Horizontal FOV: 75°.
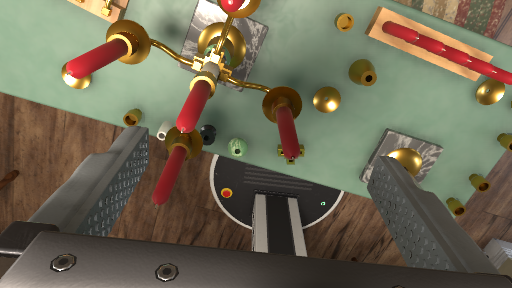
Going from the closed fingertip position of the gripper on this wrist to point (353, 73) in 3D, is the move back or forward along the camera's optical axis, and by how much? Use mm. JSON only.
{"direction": "forward", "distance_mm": 444}

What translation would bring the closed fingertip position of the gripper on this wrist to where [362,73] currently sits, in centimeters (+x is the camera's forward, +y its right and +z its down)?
(42.6, 18.6, -13.3)

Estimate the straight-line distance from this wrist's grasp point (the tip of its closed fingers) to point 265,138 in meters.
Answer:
0.540

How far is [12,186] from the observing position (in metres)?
1.712

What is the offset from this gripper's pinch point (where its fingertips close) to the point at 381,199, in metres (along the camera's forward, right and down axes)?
(-0.011, 0.055, 0.018)

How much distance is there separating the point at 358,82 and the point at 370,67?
33 mm

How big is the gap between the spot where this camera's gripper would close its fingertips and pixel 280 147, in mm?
534

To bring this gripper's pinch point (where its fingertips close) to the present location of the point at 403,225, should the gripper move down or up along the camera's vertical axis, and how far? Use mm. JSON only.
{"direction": "down", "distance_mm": 25}

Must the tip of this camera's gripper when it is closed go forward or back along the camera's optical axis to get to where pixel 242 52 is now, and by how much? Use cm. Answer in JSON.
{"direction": "forward", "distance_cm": 43.4}

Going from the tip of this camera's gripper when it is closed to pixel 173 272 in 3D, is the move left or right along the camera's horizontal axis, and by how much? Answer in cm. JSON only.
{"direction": "left", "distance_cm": 2.0}

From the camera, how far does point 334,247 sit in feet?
6.248

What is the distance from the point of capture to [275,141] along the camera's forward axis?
70.7 cm

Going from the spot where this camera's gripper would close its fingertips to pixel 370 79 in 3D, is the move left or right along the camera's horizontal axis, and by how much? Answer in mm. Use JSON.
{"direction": "right", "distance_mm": 201}

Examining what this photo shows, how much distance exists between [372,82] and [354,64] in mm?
52

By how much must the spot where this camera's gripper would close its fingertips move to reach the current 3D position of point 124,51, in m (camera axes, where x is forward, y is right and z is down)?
(0.209, -0.151, -0.112)

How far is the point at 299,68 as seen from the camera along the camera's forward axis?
637 mm

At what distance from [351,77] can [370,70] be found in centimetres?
3.9

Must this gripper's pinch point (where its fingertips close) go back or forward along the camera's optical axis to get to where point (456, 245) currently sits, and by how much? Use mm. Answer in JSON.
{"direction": "back", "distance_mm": 57}

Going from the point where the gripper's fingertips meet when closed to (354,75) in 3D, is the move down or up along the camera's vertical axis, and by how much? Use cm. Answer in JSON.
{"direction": "up", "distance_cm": 13.3}

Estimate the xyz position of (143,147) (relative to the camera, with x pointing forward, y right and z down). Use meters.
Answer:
(0.150, -0.051, 0.002)
